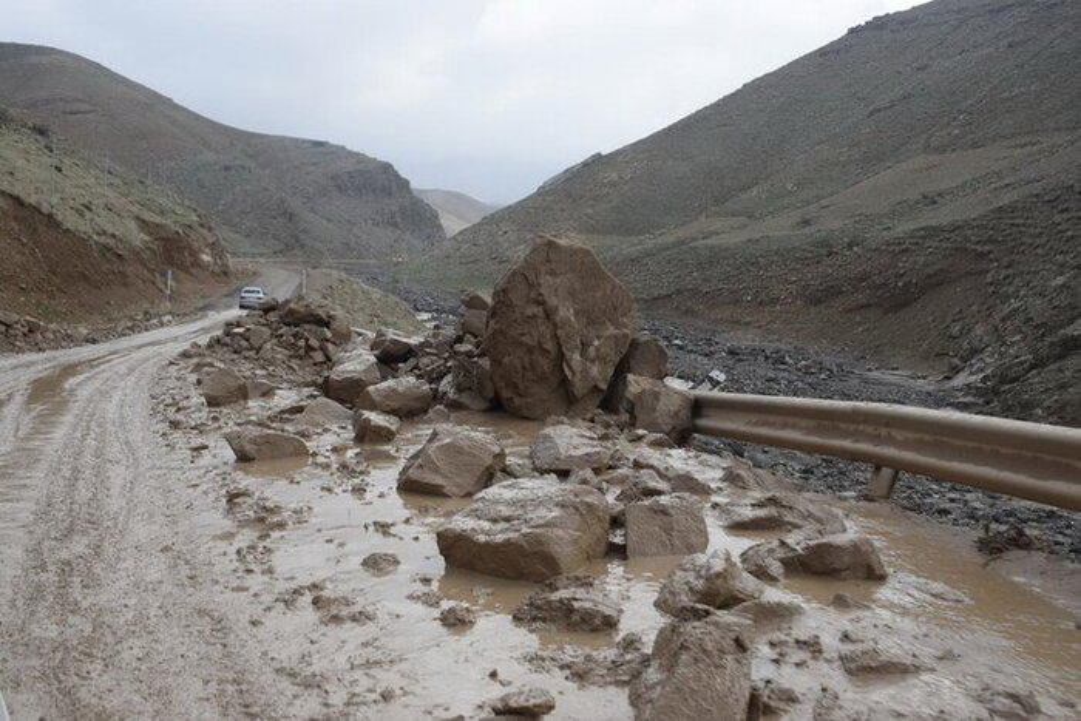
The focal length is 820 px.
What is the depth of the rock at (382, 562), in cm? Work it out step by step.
Edge pixels: (360, 563), (400, 563)
True size ≈ 22.1 cm
Size in pixels = 400 − 360 = 40 px
Distance = focal length × true size / size in pixels = 820 × 22.1 / 40 = 453.1 cm
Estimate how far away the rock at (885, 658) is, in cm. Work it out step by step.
Edge pixels: (839, 660), (916, 659)
True size ≈ 30.0 cm
Size in pixels = √((916 − 839)² + (660 − 659)²) = 77 px
Distance = focal length × true size / size in pixels = 820 × 30.0 / 77 = 319.5 cm
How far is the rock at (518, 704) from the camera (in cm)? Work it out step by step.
Edge pixels: (490, 703), (555, 702)
True size ≈ 22.6 cm
Size in pixels = √((555 − 490)² + (703 − 702)²) = 65 px
Distance = focal length × true size / size in pixels = 820 × 22.6 / 65 = 285.1 cm
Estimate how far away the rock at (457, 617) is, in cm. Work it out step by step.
Edge pixels: (439, 616), (475, 614)
True size ≈ 16.8 cm
Size in pixels = √((475 − 439)² + (616 − 614)²) = 36 px
Distance = focal length × true size / size in pixels = 820 × 16.8 / 36 = 382.7 cm
